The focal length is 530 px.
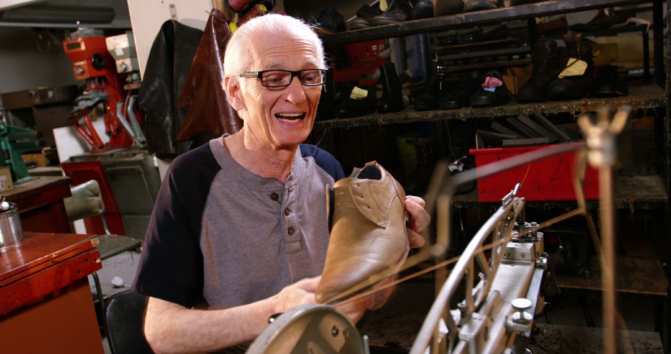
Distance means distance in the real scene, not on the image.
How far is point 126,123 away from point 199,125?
6.51 ft

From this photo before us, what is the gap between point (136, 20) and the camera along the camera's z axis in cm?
291

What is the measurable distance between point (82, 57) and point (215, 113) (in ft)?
7.68

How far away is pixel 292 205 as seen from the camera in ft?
4.18

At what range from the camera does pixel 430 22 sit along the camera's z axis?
2252 millimetres

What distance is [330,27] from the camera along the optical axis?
8.17 ft

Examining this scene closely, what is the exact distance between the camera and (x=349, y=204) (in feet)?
3.03

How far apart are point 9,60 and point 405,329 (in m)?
5.42

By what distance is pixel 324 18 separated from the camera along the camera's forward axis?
2.50 m

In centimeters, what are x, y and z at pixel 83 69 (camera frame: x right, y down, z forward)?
(-203, -86, 431)

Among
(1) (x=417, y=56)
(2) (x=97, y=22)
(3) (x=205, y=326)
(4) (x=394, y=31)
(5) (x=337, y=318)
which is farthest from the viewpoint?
(2) (x=97, y=22)

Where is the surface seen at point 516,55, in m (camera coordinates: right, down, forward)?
(1.04, -0.70, 3.07)

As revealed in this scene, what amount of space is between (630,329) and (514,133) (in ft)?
3.37

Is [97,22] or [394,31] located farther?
[97,22]

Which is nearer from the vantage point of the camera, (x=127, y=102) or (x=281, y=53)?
(x=281, y=53)

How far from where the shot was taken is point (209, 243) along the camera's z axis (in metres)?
1.22

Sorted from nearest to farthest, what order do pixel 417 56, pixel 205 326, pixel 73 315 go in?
1. pixel 205 326
2. pixel 73 315
3. pixel 417 56

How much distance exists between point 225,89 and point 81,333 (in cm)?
132

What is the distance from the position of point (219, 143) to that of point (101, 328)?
2211mm

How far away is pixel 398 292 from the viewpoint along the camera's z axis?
2.82 meters

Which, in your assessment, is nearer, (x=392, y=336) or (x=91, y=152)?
(x=392, y=336)

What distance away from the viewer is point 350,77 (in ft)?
12.6

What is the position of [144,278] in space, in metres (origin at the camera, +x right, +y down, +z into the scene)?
(-0.41, 0.22, 1.13)
